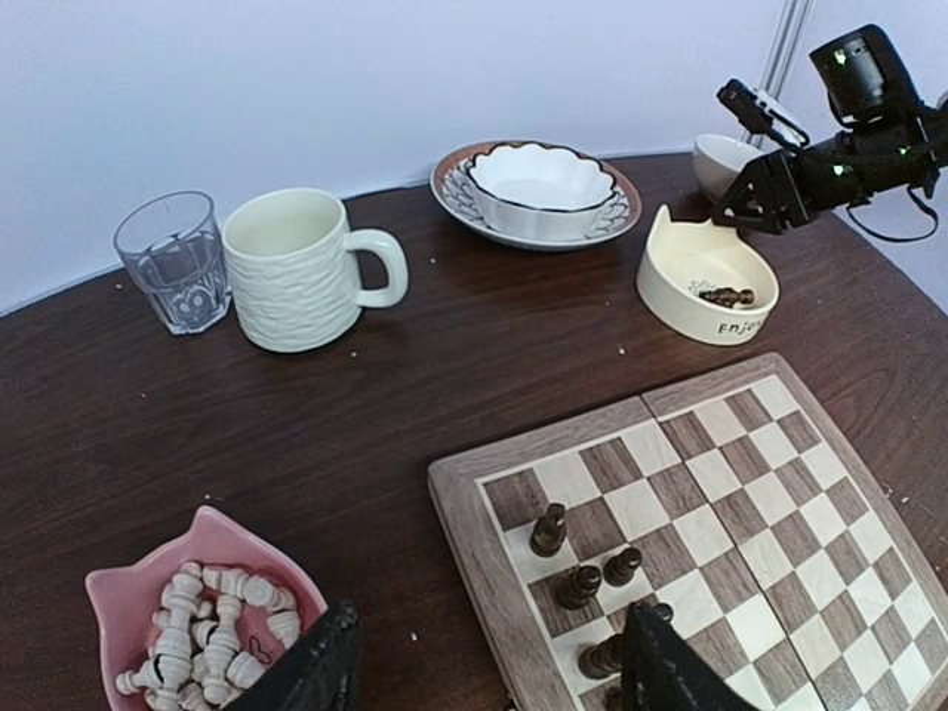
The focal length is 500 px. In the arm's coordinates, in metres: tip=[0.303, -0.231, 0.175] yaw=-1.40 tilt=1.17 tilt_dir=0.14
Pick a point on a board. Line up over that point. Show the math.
Board: pixel (797, 584)
Spot straight below the gripper: (468, 695)
Error right in the picture ≈ 0.186 m
Error up in the picture ≈ 0.043 m
Picture right, in the arm's axes = (cos(yaw), sin(yaw)) = (cos(-1.40), sin(-1.40)) = (0.170, -0.985)
Picture up, in the arm's axes = (-sin(yaw), cos(yaw)) = (0.985, 0.170)
Move = error right × picture right + error up × picture up = 0.186 × (0.170, -0.985) + 0.043 × (0.985, 0.170) = (0.074, -0.176) m
New position = tip + move = (0.303, -0.231) + (0.074, -0.176) = (0.377, -0.407) m
Distance to move = √(0.074² + (-0.176)²) = 0.191 m
Already lined up (within 0.02 m)? 0.191 ≥ 0.02, so no
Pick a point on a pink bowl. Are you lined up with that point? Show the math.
Pink bowl: pixel (123, 593)
Spot straight below the gripper: (468, 695)
Error right in the picture ≈ -0.175 m
Error up in the picture ≈ 0.017 m
Picture right, in the arm's axes = (cos(yaw), sin(yaw)) = (cos(-1.40), sin(-1.40)) = (0.170, -0.985)
Picture up, in the arm's axes = (-sin(yaw), cos(yaw)) = (0.985, 0.170)
Move = error right × picture right + error up × picture up = -0.175 × (0.170, -0.985) + 0.017 × (0.985, 0.170) = (-0.013, 0.175) m
New position = tip + move = (0.303, -0.231) + (-0.013, 0.175) = (0.290, -0.056) m
Distance to move = √((-0.013)² + 0.175²) = 0.175 m
Lined up (within 0.02 m)? 0.175 ≥ 0.02, so no
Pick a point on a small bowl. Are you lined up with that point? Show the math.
Small bowl: pixel (692, 258)
Spot straight below the gripper: (468, 695)
Error right in the picture ≈ 0.201 m
Error up in the picture ≈ 0.357 m
Picture right, in the arm's axes = (cos(yaw), sin(yaw)) = (cos(-1.40), sin(-1.40)) = (0.170, -0.985)
Picture up, in the arm's axes = (-sin(yaw), cos(yaw)) = (0.985, 0.170)
Move = error right × picture right + error up × picture up = 0.201 × (0.170, -0.985) + 0.357 × (0.985, 0.170) = (0.386, -0.137) m
New position = tip + move = (0.303, -0.231) + (0.386, -0.137) = (0.689, -0.368) m
Distance to move = √(0.386² + (-0.137)²) = 0.410 m
Lined up (within 0.02 m)? 0.410 ≥ 0.02, so no
